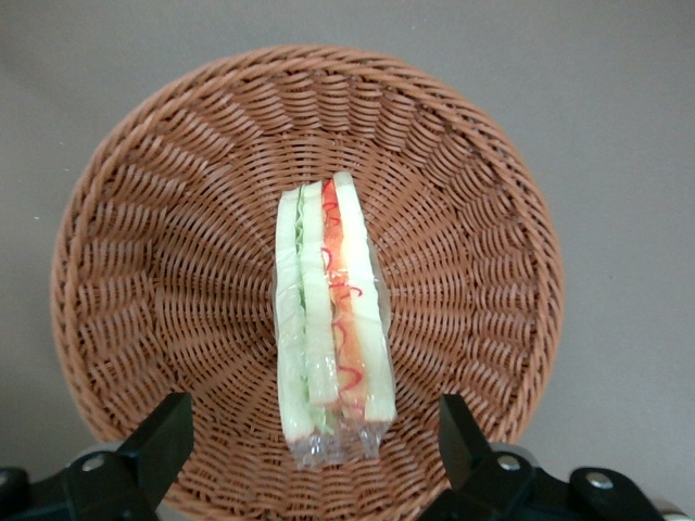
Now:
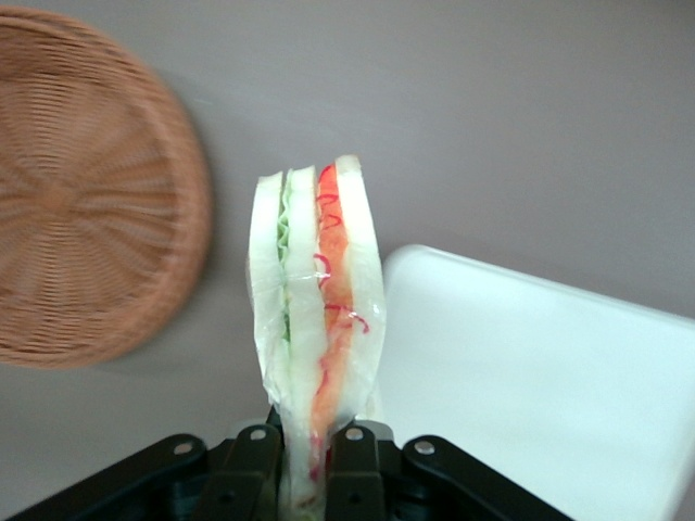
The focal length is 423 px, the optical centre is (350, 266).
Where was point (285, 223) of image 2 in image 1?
moved
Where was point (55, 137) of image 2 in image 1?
hidden
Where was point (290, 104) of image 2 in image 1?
[631, 302]
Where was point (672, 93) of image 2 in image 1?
out of view
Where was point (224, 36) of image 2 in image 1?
[599, 195]
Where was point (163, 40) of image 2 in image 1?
[530, 168]
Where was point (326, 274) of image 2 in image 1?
moved
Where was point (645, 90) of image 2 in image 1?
out of view
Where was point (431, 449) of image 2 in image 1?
on the gripper
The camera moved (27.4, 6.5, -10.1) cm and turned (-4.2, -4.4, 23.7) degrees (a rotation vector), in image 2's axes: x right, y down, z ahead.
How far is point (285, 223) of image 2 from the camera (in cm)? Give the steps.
Match in image 1: it moved, so can't triangulate
Estimated depth ≈ 16.7 cm
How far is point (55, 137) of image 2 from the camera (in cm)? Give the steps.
Match in image 1: hidden, so can't triangulate
Estimated depth ≈ 37.4 cm
